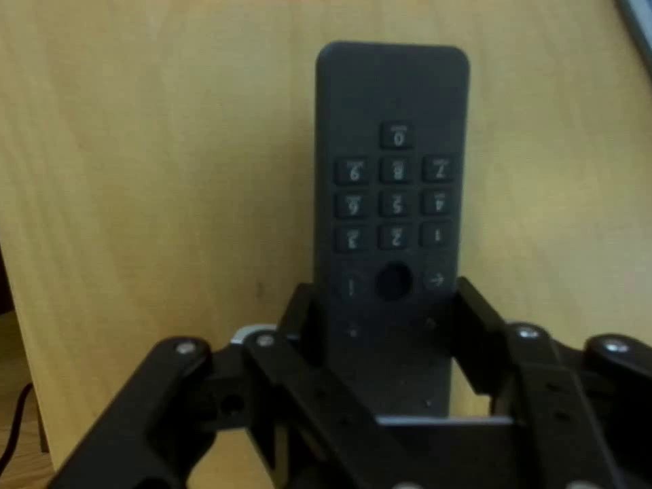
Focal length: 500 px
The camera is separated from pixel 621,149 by 210 mm.
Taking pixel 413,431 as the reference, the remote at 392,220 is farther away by 55 mm.
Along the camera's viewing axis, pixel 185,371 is 104 mm out.
